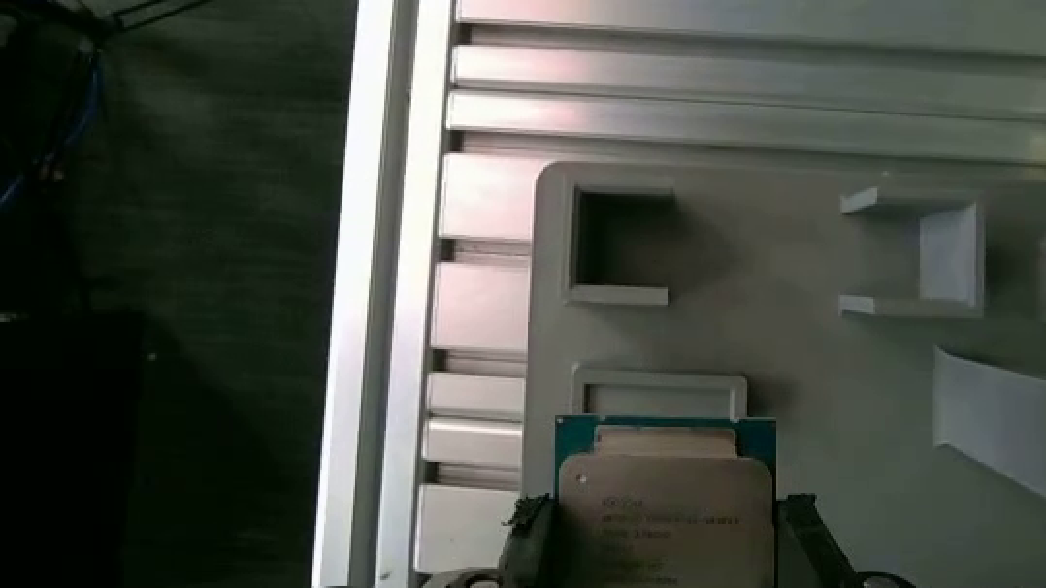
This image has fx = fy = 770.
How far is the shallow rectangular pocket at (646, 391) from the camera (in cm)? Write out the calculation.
Real size ≈ 5.7 cm
Endpoints: (572, 388), (746, 397)
Apparent size = √((746 − 572)² + (397 − 388)²) = 174 px
Distance = focal length × real size / apparent size = 770 × 5.7 / 174 = 25.2 cm
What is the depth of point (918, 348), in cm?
26.4
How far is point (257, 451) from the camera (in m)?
1.10
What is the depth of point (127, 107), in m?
1.15
